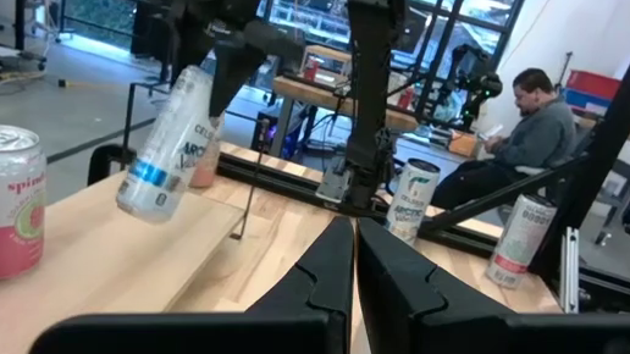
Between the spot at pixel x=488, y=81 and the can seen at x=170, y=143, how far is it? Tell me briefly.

approx 230.0 cm

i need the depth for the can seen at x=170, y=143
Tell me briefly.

Close to 38.2 cm.

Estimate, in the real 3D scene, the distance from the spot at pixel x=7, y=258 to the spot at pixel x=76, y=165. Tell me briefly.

I'd say 241.8 cm.

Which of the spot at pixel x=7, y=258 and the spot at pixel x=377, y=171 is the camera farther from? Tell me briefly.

Probably the spot at pixel x=377, y=171.

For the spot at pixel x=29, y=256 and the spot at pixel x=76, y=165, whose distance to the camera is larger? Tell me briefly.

The spot at pixel x=76, y=165 is more distant.

